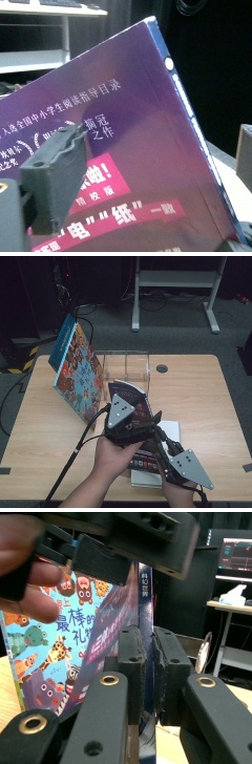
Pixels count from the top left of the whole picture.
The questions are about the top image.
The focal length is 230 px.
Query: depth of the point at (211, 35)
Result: Somewhere near 1.275 meters.
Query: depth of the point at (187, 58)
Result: Somewhere near 1.453 meters.
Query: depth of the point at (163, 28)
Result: Somewhere near 1.441 meters.
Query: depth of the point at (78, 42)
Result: Somewhere near 2.176 meters.
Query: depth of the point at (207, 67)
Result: Somewhere near 1.344 meters.
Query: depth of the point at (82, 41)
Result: Somewhere near 2.197 meters.
